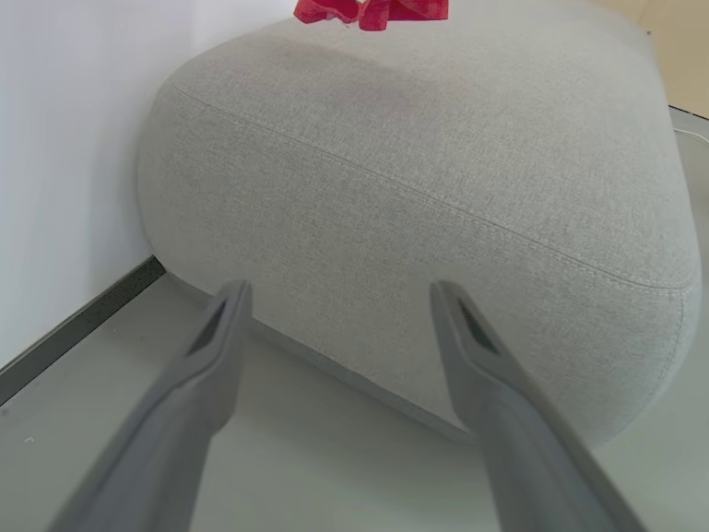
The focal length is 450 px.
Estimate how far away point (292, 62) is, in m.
0.463
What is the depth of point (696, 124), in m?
1.661
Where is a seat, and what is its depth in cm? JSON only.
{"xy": [425, 149], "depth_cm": 39.1}
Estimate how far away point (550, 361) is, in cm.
37.1
